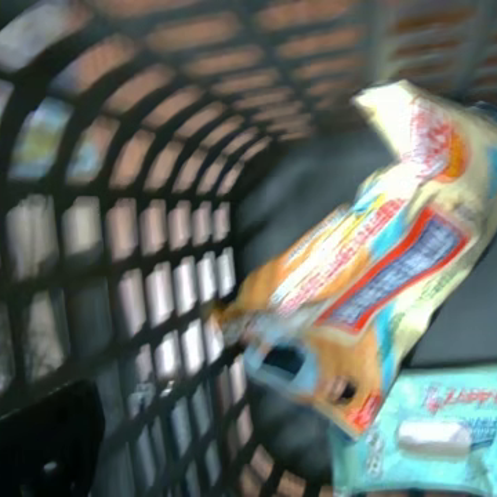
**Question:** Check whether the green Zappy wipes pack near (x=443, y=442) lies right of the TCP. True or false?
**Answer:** True

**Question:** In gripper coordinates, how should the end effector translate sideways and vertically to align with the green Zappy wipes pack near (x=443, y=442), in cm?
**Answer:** Right: 7.5 cm; down: 14.1 cm

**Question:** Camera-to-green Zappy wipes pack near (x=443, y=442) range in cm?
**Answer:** 25.7 cm

